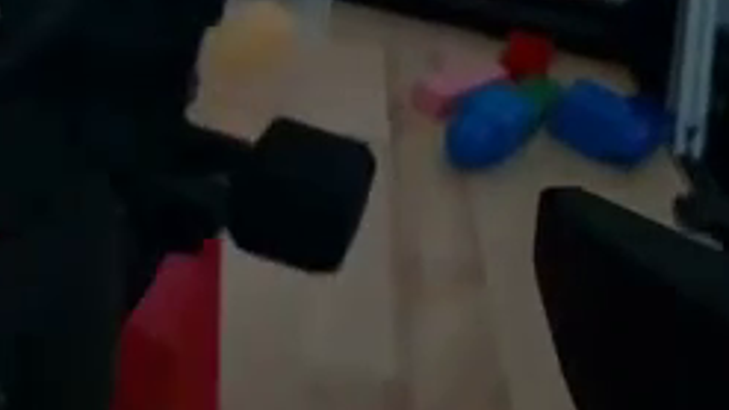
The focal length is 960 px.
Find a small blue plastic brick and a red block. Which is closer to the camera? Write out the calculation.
Small blue plastic brick: pixel (497, 116), depth ≈ 56.7 cm
Red block: pixel (529, 48), depth ≈ 66.2 cm
Comparison: 56.7 < 66.2
Closer: small blue plastic brick
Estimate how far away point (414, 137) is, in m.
0.579
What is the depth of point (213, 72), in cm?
58.0
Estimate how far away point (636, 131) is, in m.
0.592
